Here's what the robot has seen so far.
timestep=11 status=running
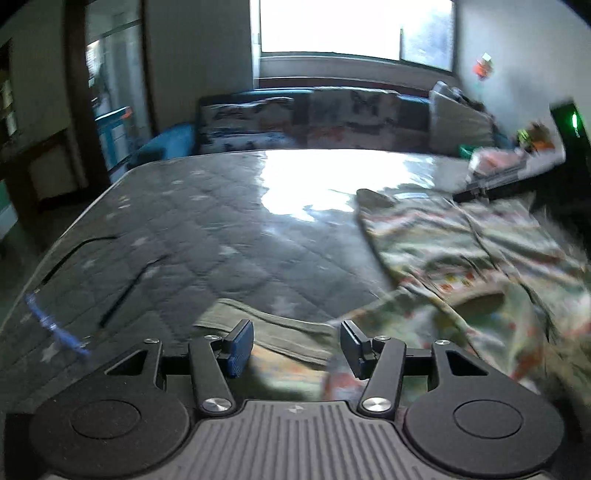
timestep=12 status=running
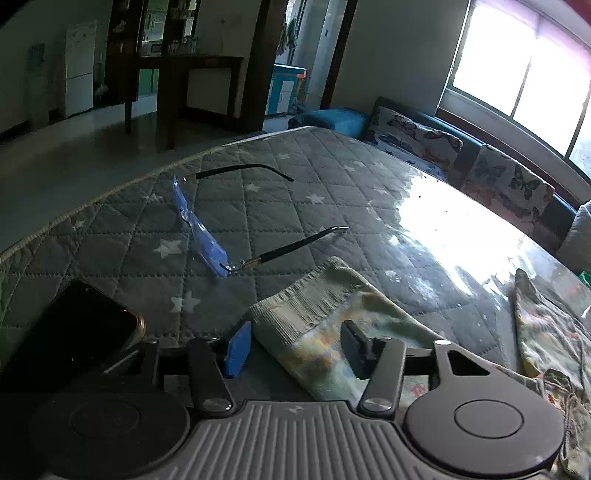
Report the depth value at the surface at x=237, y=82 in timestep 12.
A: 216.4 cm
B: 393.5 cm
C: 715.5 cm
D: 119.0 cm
A
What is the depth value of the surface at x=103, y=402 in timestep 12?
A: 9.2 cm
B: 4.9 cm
B
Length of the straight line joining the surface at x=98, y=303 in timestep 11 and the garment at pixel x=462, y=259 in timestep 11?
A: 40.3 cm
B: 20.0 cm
A
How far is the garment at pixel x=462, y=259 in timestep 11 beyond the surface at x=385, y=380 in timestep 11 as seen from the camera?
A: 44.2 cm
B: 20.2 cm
B
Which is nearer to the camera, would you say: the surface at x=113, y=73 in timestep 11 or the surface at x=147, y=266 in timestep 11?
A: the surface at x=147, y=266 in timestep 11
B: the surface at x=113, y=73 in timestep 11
A
